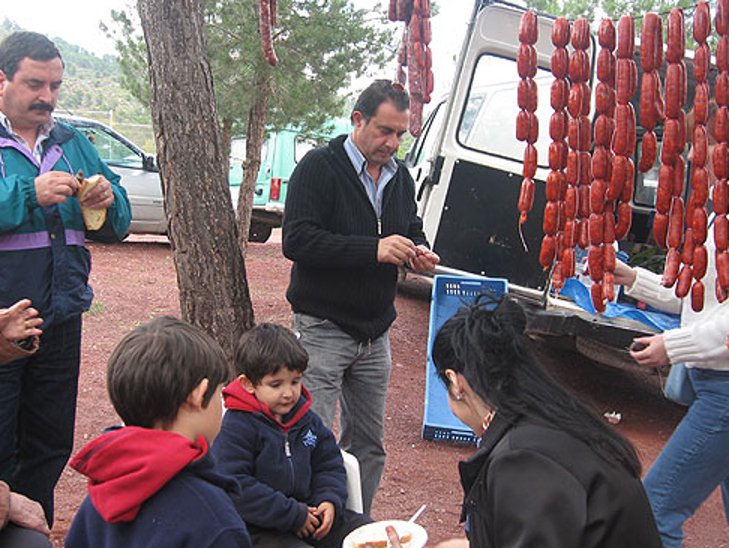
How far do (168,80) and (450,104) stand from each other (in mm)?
3035

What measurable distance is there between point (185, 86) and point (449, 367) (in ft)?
7.74

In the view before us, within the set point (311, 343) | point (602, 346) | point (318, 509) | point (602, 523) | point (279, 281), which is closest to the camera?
point (602, 523)

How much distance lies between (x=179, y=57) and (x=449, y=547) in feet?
8.55

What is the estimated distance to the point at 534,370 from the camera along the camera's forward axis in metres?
2.05

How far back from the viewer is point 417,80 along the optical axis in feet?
16.6

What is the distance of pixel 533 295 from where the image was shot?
645cm

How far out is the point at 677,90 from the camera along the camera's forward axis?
3.36m

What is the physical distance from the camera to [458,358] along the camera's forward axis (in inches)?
81.6

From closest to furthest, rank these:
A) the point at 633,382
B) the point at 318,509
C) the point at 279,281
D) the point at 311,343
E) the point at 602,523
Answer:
the point at 602,523
the point at 318,509
the point at 311,343
the point at 633,382
the point at 279,281

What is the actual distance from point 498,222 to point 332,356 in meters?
3.32

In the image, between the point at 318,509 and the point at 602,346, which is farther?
the point at 602,346

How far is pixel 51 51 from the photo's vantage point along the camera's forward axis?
3111 mm

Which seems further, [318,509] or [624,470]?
[318,509]

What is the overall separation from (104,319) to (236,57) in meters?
4.03

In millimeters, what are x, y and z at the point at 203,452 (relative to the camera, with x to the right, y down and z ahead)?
(-367, 406, 1845)

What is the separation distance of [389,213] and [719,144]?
1.36m

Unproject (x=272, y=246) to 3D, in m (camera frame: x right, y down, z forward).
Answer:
(-1.79, -0.52, 15.78)

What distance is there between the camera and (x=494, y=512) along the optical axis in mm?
1851

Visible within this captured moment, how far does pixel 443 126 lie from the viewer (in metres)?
6.53

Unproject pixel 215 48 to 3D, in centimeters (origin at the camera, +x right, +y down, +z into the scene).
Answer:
(-187, -281, 1019)

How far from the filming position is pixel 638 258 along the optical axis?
751 centimetres

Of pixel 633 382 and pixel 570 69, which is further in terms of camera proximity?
pixel 633 382
